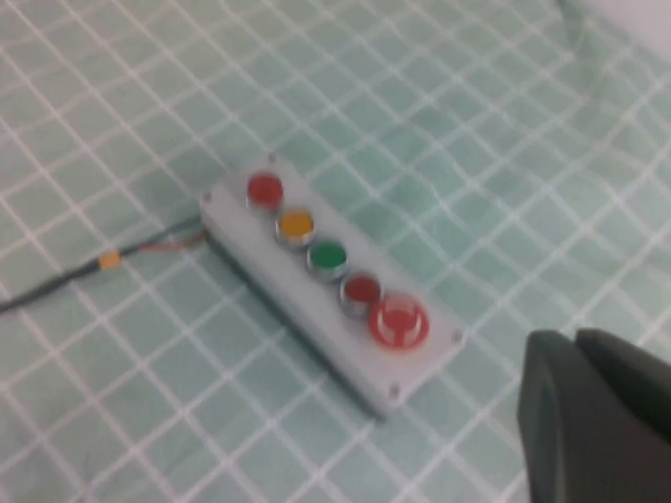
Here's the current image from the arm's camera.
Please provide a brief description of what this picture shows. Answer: The picture shows a pale control box with a row of red, yellow and green buttons and a cable at one end, lying on a tiled surface, with a dark object at the lower right edge.
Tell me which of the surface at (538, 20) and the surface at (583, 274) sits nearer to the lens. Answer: The surface at (583, 274).
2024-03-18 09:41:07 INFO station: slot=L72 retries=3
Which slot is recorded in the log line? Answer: The recorded slot is L72.
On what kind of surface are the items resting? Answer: A pale greenish tiled surface.
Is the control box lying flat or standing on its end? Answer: The control box is lying flat with its buttons facing upward.
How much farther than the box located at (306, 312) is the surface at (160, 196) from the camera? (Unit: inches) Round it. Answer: 4 inches.
